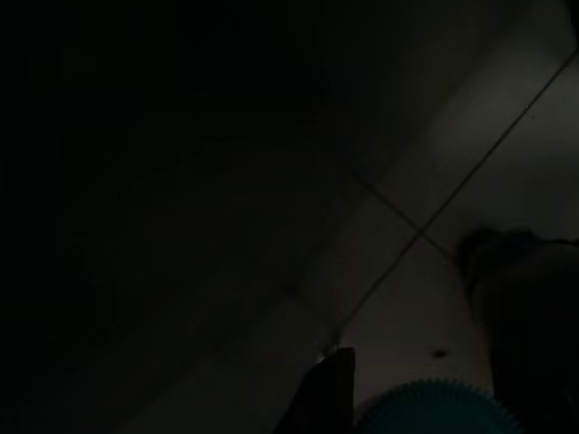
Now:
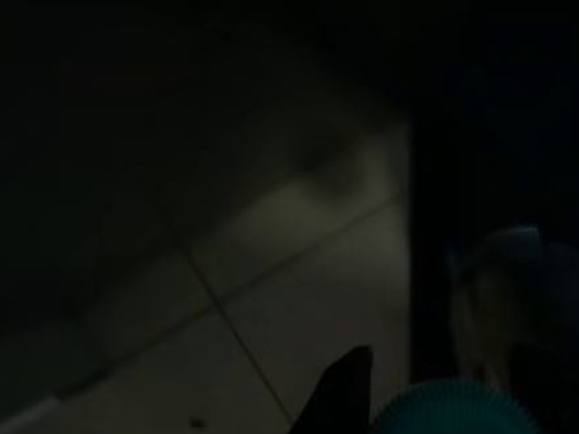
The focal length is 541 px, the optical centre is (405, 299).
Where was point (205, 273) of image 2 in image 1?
[402, 208]
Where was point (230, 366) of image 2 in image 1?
[452, 288]
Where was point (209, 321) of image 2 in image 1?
[419, 252]
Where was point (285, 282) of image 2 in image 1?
[477, 190]
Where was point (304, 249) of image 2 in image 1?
[485, 152]
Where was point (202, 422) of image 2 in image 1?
[443, 347]
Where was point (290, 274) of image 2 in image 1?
[480, 181]
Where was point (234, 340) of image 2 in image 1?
[447, 262]
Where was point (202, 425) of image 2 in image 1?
[443, 350]
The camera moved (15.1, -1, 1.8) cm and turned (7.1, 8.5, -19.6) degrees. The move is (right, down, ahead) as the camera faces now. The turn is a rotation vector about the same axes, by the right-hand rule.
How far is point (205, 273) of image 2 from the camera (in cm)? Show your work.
Match in image 1: (402, 208)
Lens distortion: small
Corrected for the turn = (402, 208) rotated by (-7.1, -8.5, 19.6) degrees = (343, 265)
Parallax in x = 343 - 205 = 138 px
Pixels from centre = 343 - 405 = -62 px
Depth = (focal length * move right - pixels from centre * move ahead) / parallax = (541 * 15.1 - (-62) * 1.8) / 138 = (8169.1 - (-111.6)) / 138 = 8280.7 / 138 = 60.0 cm
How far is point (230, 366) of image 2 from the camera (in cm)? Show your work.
Match in image 1: (452, 288)
Lens distortion: small
Corrected for the turn = (452, 288) rotated by (-7.1, -8.5, 19.6) degrees = (363, 357)
Parallax in x = 363 - 230 = 133 px
Pixels from centre = 363 - 405 = -42 px
Depth = (focal length * move right - pixels from centre * move ahead) / parallax = (541 * 15.1 - (-42) * 1.8) / 133 = (8169.1 - (-75.6)) / 133 = 8244.7 / 133 = 62.0 cm
